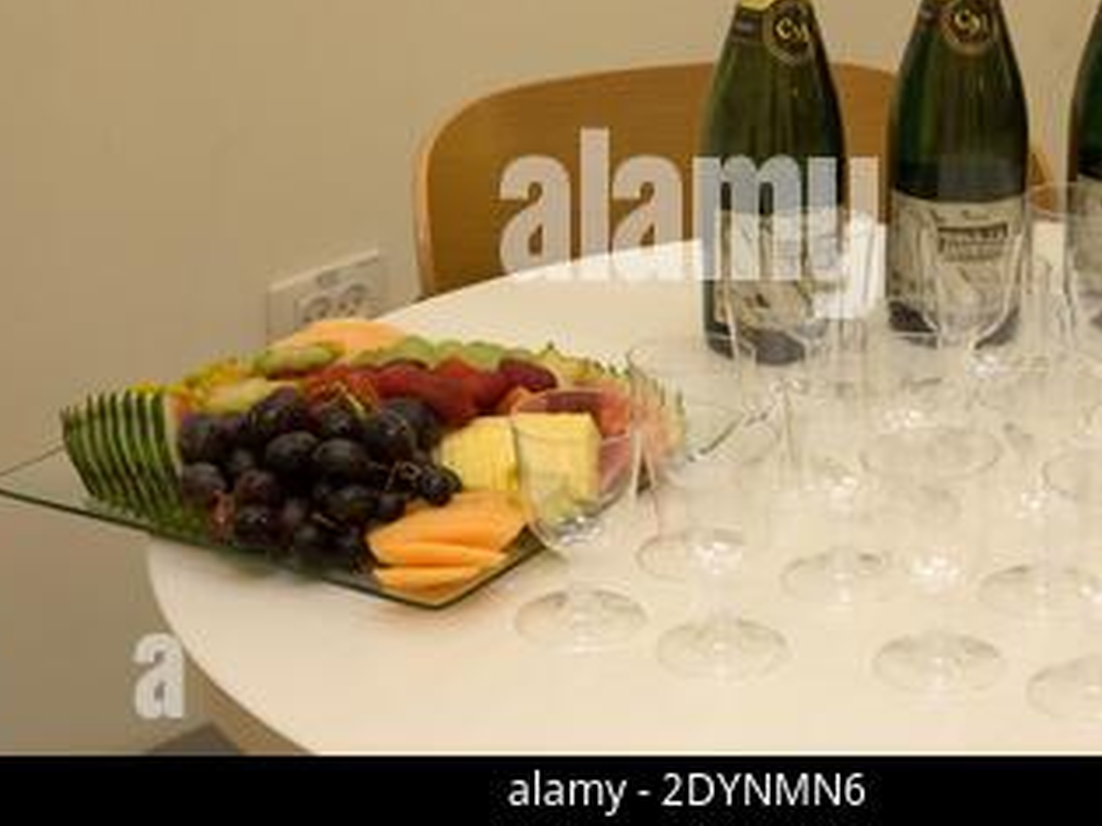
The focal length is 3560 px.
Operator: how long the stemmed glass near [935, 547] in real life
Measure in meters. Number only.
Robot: 0.14
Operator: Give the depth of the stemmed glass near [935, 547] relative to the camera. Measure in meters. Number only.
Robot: 1.78
